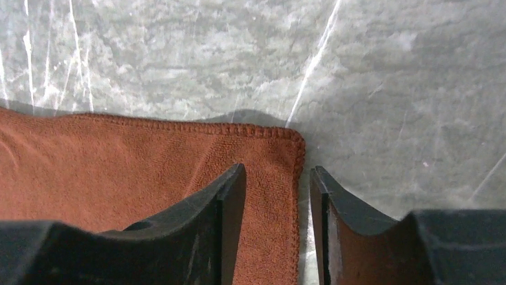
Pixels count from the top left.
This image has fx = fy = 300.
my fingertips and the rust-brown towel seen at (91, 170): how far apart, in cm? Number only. 16.1
